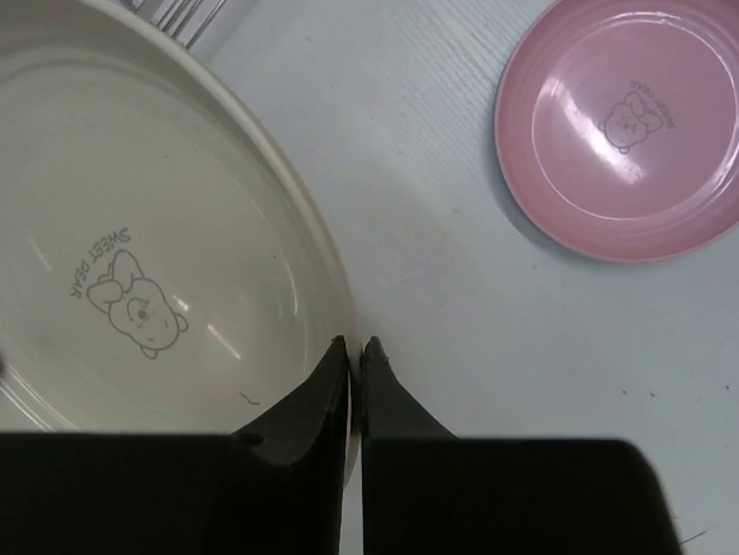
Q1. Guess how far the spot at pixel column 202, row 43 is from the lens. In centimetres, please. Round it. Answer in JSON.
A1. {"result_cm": 42}

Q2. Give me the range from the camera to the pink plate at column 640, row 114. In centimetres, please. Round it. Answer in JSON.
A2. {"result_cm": 36}

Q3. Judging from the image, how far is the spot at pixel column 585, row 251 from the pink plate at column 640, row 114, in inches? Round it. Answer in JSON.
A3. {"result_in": 4}

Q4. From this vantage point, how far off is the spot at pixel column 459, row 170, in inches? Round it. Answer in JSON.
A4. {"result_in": 16}

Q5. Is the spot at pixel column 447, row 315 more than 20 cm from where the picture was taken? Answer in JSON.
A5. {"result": true}

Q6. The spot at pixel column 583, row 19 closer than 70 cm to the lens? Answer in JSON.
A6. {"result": true}

